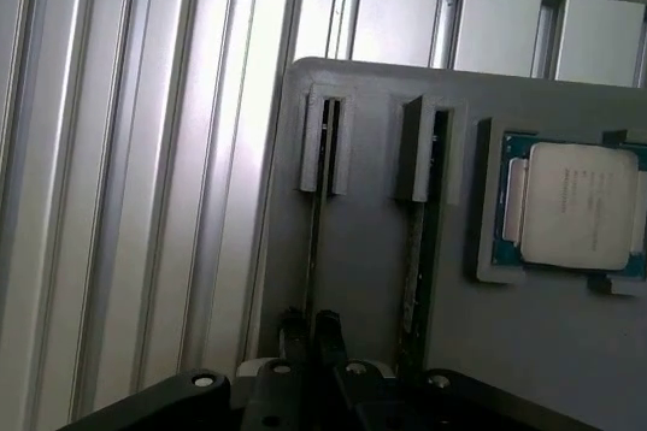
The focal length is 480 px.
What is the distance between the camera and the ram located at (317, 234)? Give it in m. about 0.175 m
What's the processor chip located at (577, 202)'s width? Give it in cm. about 4.1 cm
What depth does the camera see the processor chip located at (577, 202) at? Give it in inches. about 6.6 in
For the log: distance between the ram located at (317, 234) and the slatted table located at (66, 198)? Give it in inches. about 3.9 in
